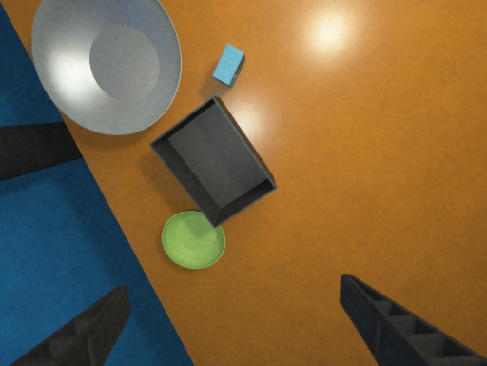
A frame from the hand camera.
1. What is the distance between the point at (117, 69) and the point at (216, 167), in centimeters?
18.4
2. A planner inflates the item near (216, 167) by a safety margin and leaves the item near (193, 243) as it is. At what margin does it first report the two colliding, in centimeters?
0.6
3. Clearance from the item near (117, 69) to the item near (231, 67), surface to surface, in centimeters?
3.6
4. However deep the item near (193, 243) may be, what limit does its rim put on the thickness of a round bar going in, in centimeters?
9.2
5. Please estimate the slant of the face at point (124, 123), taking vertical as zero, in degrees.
43
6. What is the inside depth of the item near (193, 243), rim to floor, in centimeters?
2.3
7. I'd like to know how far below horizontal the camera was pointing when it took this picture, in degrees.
74
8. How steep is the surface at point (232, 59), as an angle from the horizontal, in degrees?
0
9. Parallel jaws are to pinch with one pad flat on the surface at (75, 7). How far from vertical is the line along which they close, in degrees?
45
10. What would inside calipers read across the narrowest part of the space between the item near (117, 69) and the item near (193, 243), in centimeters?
12.5
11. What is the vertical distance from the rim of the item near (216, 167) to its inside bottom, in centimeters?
6.3
